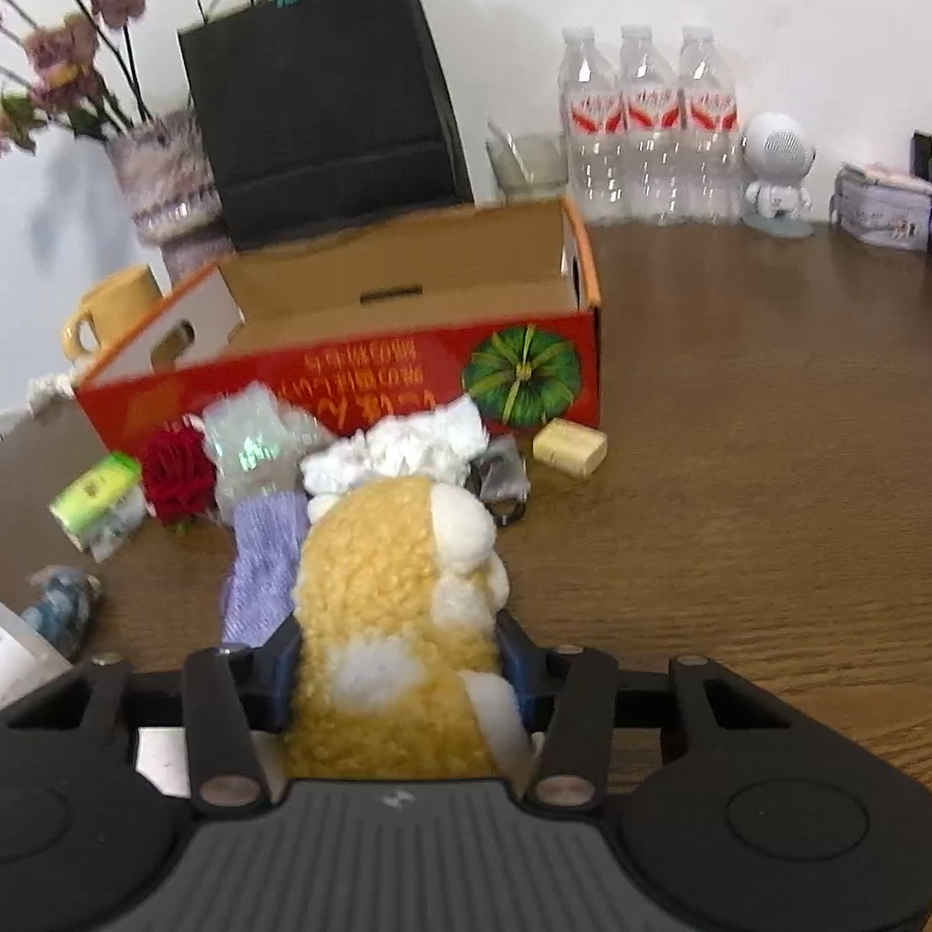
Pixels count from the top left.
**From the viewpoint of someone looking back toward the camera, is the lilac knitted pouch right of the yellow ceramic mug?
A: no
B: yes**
A

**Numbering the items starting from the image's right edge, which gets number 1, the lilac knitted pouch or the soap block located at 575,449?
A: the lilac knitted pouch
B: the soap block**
B

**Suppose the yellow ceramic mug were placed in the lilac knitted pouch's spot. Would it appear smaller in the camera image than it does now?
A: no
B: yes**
A

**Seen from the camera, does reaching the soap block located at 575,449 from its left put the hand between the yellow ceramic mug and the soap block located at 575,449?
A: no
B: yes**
B

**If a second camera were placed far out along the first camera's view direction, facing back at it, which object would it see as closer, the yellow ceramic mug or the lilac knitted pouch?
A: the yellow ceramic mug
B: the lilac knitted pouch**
A

